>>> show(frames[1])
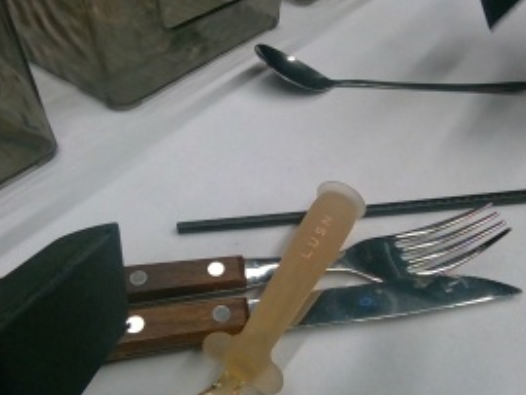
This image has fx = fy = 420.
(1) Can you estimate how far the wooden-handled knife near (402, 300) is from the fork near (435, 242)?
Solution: 39 millimetres
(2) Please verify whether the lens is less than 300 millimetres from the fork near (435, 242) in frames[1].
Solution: yes
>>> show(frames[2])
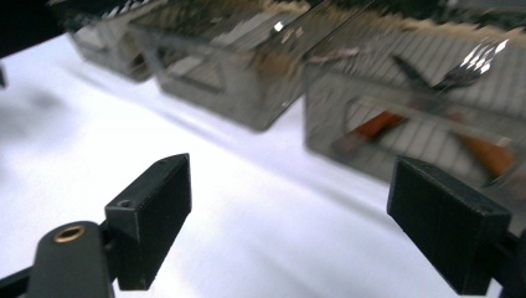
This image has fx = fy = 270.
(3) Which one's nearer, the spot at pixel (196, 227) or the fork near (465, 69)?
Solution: the spot at pixel (196, 227)
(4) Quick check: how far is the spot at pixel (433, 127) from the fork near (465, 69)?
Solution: 100 millimetres
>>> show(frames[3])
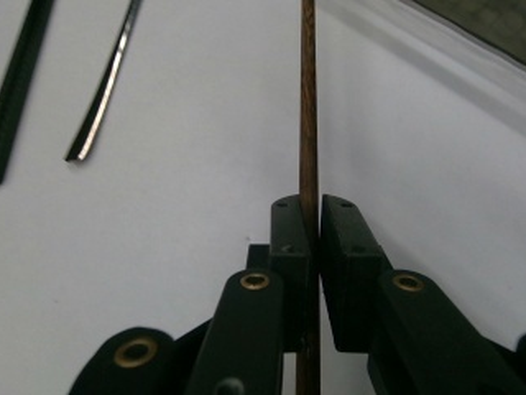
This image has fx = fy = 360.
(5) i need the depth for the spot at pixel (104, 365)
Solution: 53 millimetres
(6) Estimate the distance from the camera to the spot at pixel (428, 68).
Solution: 158 millimetres
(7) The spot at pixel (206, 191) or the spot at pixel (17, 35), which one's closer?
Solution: the spot at pixel (206, 191)
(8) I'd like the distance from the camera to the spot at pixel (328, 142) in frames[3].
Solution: 150 millimetres
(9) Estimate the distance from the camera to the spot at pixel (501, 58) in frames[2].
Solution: 270 millimetres
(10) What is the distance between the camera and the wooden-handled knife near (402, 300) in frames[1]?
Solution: 153 millimetres
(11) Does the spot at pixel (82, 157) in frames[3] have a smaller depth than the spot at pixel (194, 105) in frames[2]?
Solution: yes
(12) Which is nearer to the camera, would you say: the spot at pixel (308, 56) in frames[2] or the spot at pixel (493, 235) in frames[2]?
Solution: the spot at pixel (493, 235) in frames[2]
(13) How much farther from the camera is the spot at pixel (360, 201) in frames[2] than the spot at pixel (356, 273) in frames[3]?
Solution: 104 millimetres
